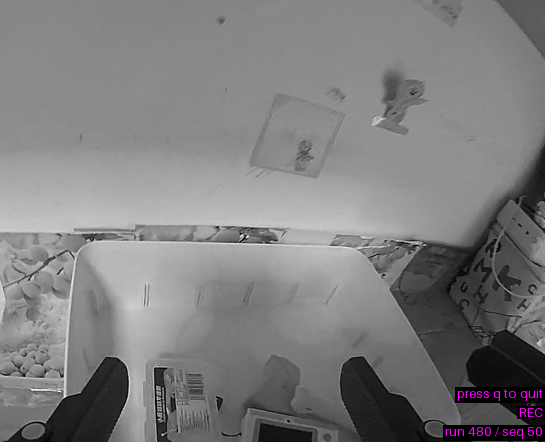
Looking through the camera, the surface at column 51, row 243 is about 26.4 cm away.
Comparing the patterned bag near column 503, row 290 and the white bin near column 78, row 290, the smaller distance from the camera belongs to the white bin.
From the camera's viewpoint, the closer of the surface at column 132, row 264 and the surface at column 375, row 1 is the surface at column 375, row 1.
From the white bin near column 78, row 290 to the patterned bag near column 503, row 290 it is 57.8 cm.
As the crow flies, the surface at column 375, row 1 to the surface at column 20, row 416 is 47.0 cm.
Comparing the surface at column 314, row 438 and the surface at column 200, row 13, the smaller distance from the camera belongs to the surface at column 200, row 13.
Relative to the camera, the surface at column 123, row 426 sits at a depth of 22.1 cm.
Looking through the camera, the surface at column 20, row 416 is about 18.9 cm away.
